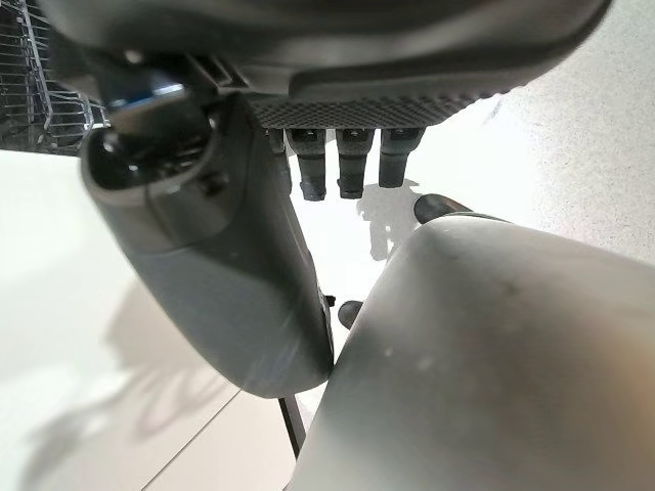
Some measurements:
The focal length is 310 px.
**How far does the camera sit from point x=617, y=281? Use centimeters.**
Roughly 7 cm

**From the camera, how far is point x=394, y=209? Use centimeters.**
Roughly 63 cm

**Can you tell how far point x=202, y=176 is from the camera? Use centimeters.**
Roughly 5 cm

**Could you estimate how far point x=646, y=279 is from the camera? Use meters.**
Roughly 0.07 m

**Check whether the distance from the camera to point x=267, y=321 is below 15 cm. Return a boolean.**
True

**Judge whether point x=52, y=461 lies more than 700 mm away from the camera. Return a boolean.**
False

